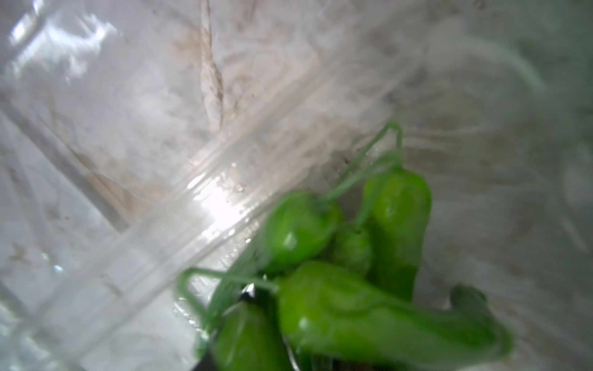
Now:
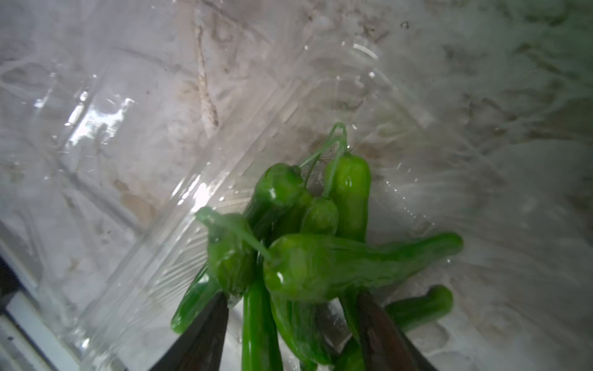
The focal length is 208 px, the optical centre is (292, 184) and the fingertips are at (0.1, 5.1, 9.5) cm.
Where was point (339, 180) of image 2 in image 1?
[382, 203]
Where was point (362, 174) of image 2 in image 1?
[419, 198]
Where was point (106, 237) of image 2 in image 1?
[64, 224]
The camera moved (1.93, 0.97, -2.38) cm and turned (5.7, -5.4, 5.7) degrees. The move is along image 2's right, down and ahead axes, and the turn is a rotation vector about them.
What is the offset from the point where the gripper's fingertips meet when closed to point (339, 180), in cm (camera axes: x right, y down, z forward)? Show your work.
In image 1: (382, 203)
Lens distortion: small
Corrected for the turn = (382, 203) rotated by (-5.7, 5.4, -5.7) degrees = (410, 215)
Shift in x = 410 - 339 = 71 px
Pixels from centre = 410 - 292 = 118 px
Depth = (focal length · move right - pixels from centre · move ahead) / shift = (208 · 1.93 - 118 · (-2.38)) / 71 = (401.44 - (-280.84)) / 71 = 682.28 / 71 = 9.6 cm
Right of the camera = (x - centre x) · depth / focal length = (339 - 292) · 9.6 / 208 = 2.2 cm
Down from the camera = (y - centre y) · depth / focal length = (180 - 184) · 9.6 / 208 = -0.2 cm
From the fingertips = (right, down, depth) - fingertips = (2.2, -0.2, 9.6) - (0.1, 5.1, 9.5) = (2.1, -5.3, 0.1) cm
Between the fingers? no
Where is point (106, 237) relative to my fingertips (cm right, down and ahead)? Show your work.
In image 1: (64, 224)
Lens distortion: small
Corrected for the turn = (64, 224) rotated by (-5.7, 5.4, -5.7) degrees = (103, 262)
Shift in y = 262 - 237 = 25 px
Pixels from centre = 262 - 184 = 78 px
Depth = (focal length · move down - pixels from centre · move ahead) / shift = (208 · 0.97 - 78 · (-2.38)) / 25 = (201.76 - (-185.64)) / 25 = 387.4 / 25 = 15.5 cm
Right of the camera ≈ -13.9 cm
Down from the camera ≈ 3.7 cm
From the fingertips = (right, down, depth) - fingertips = (-13.9, 3.7, 15.5) - (0.1, 5.1, 9.5) = (-14.0, -1.4, 6.0) cm
Between the fingers? no
